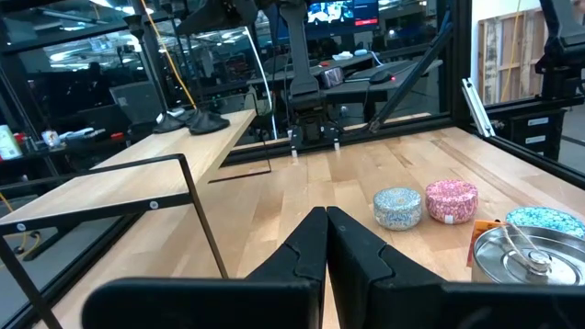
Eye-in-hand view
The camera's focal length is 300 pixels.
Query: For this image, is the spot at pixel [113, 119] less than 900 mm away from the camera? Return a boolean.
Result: False
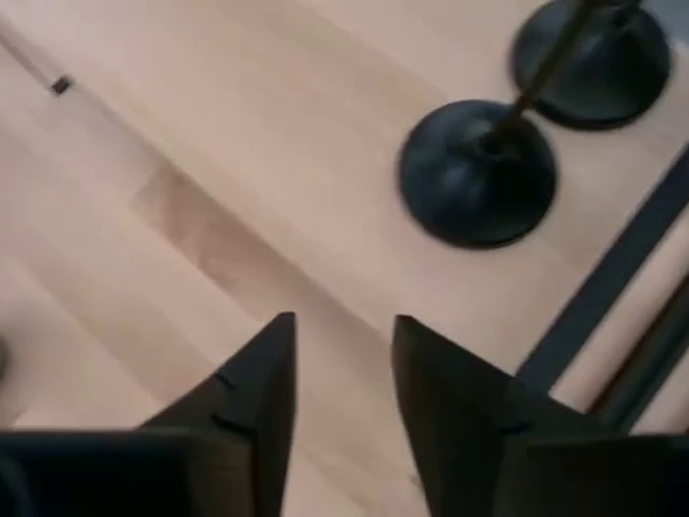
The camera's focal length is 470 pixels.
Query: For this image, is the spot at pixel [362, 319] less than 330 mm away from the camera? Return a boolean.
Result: True
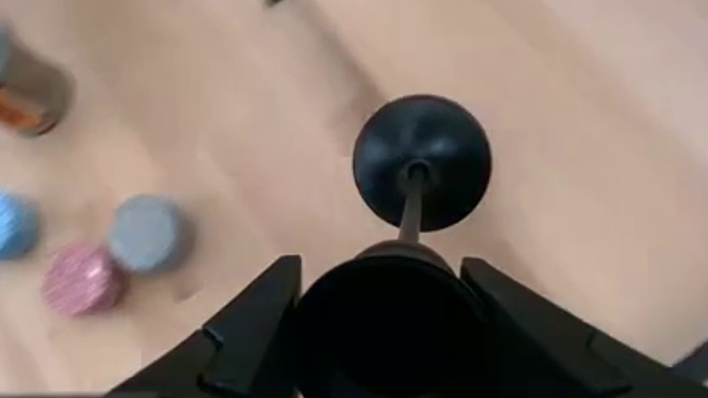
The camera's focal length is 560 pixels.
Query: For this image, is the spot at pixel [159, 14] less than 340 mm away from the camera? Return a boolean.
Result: False
